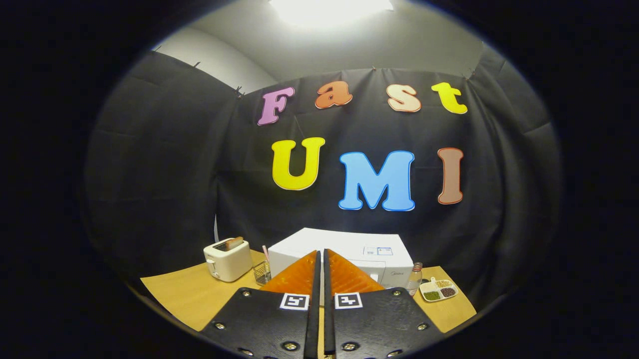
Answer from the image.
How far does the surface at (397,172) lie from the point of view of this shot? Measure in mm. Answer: It's 649 mm away.
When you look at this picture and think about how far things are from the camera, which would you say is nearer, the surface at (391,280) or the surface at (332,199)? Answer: the surface at (391,280)
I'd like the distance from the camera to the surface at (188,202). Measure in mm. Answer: Estimated at 716 mm.
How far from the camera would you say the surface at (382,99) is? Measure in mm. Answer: About 697 mm.
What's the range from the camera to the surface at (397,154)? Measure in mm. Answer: The camera is 653 mm from the surface at (397,154).
